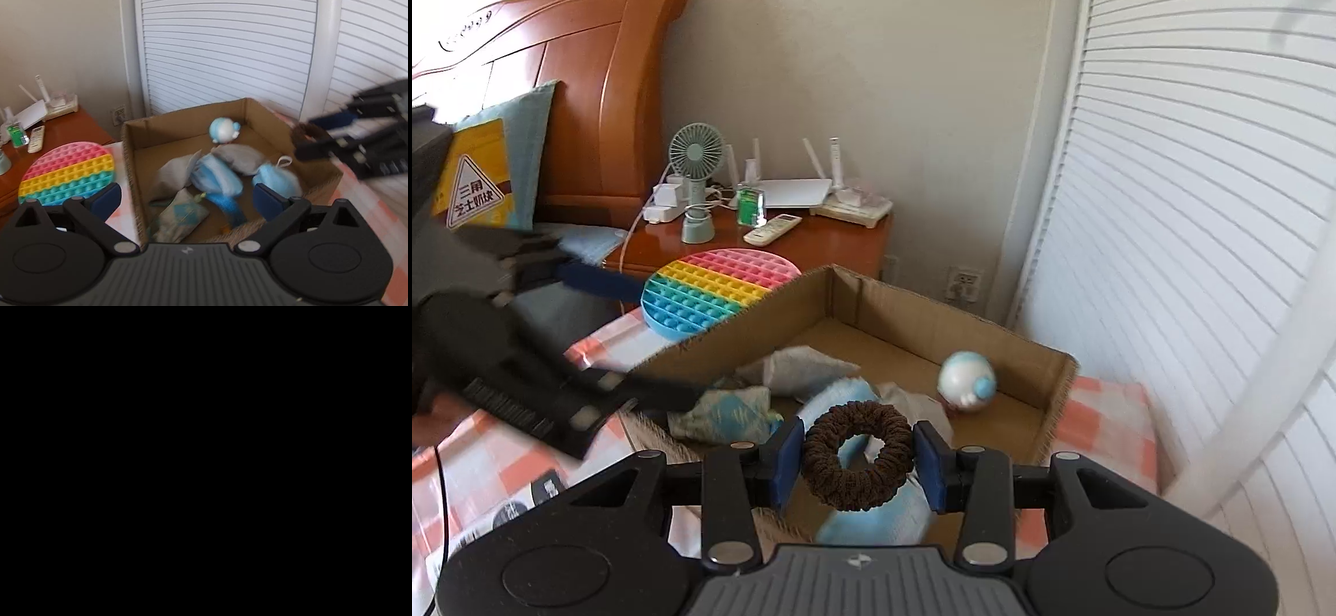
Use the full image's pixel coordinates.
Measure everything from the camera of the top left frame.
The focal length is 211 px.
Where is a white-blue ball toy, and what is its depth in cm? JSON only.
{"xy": [225, 130], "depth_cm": 35.8}
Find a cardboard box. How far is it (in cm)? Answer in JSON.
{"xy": [249, 112], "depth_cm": 41.8}
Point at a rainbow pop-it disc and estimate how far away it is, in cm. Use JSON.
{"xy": [67, 173], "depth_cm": 32.5}
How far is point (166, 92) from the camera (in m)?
0.874
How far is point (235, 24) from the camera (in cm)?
50.4
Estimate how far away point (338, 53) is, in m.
0.316
